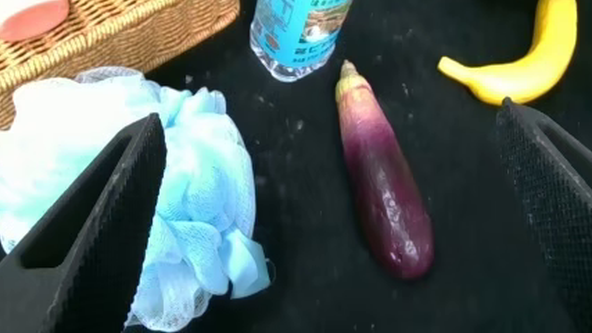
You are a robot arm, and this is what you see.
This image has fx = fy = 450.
Prompt: If the eggplant at column 393, row 215 were slid sideways to the farther side edge of the photo, which edge would it reach, left or right?
Response: left

Prompt: A puck slides from the eggplant at column 393, row 215 horizontally toward the left border of the image. Will it go over the image's central vertical line?
Response: yes

Prompt: If this photo were flipped horizontally, which side would the banana at column 521, row 78 be on, right or left?
Response: left

Prompt: If the image is read out row by row starting from the top, is the eggplant at column 393, row 215 reached before the banana at column 521, row 78?
Response: no

